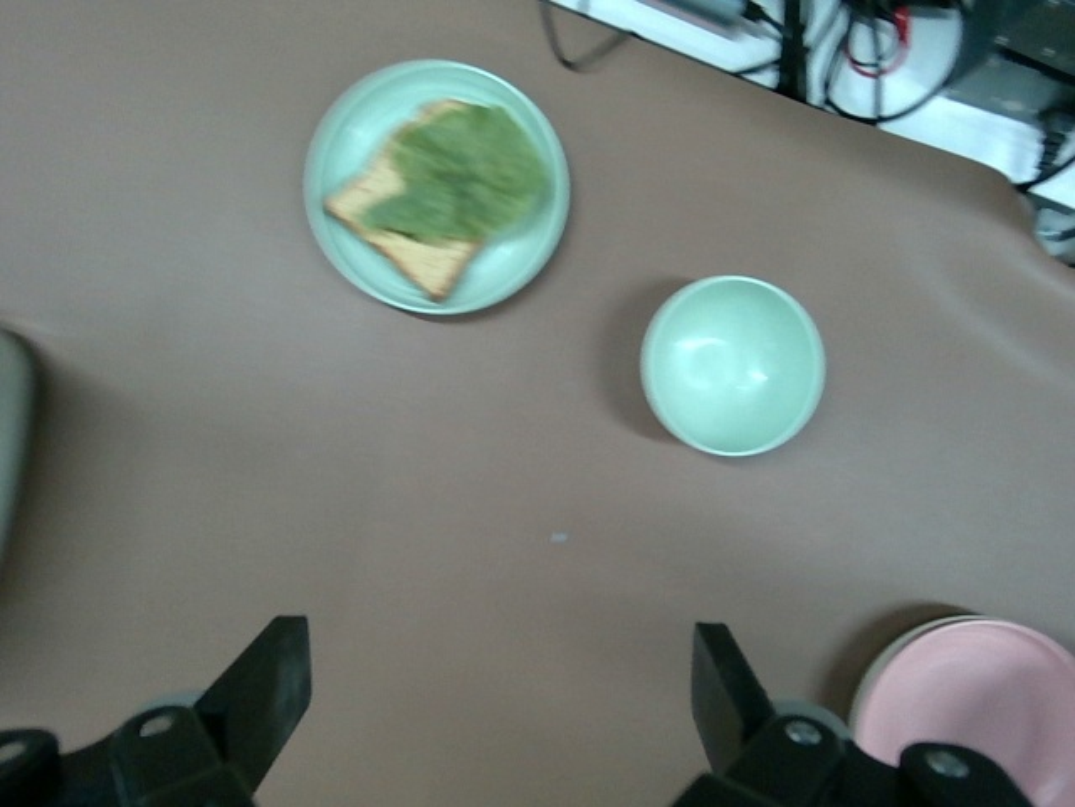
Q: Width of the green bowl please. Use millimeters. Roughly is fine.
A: Somewhere near 145 mm.
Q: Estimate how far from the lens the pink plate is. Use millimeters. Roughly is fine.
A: Around 533 mm.
